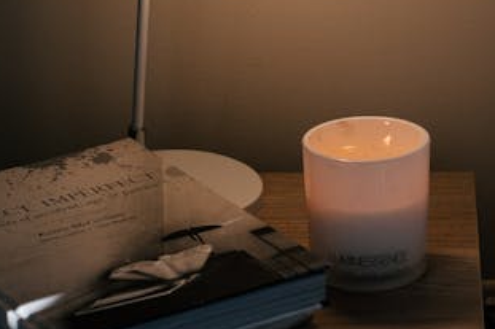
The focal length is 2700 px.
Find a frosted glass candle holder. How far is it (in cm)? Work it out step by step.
Location: (368, 199)
Edge pixels: (362, 116), (374, 291)
Size in pixels = √((374 - 362)² + (291 - 116)²) = 175 px
Actual size ≈ 12.9 cm
Depth = focal length × actual size / size in pixels = 2700 × 12.9 / 175 = 199.0 cm
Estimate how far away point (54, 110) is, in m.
2.303
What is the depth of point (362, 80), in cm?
229.1
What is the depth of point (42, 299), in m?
1.856
